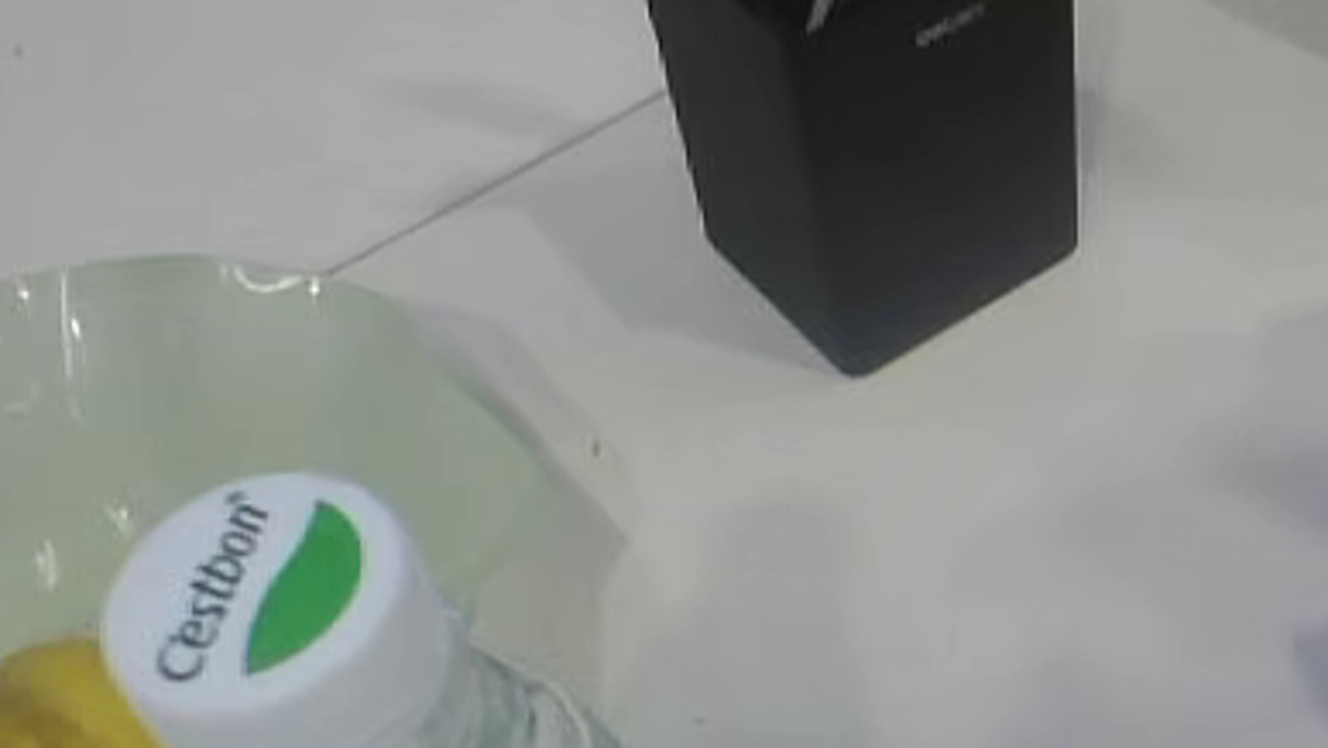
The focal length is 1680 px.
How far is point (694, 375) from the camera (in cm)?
43.5
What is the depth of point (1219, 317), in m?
0.425
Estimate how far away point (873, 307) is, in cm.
41.1
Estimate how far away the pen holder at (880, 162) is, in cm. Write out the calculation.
True size ≈ 10.1 cm
Edges: (677, 123), (1073, 22)
Size in pixels = √((1073 − 677)² + (123 − 22)²) = 409 px
Distance = focal length × true size / size in pixels = 1680 × 10.1 / 409 = 41.5 cm
